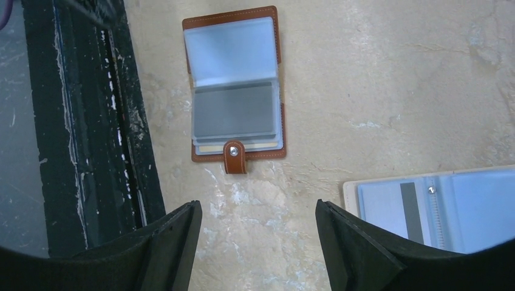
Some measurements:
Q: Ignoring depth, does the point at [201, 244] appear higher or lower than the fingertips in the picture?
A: lower
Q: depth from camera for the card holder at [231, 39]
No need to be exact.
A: 27 cm
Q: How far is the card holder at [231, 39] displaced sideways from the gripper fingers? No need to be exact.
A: 3 cm left
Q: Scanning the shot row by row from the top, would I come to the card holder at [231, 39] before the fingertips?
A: yes
